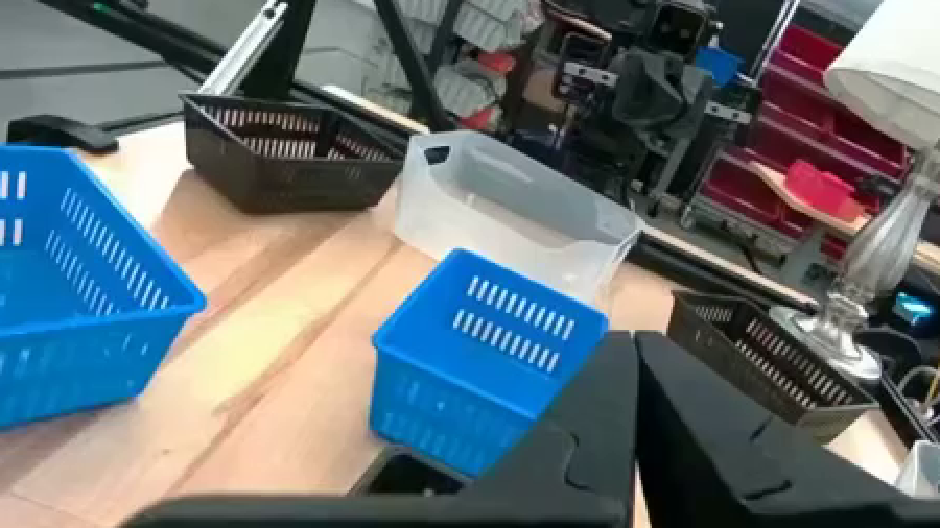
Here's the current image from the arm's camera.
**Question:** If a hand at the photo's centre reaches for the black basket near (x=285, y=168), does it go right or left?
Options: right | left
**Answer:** left

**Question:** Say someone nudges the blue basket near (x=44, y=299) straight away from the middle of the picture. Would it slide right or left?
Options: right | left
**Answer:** left

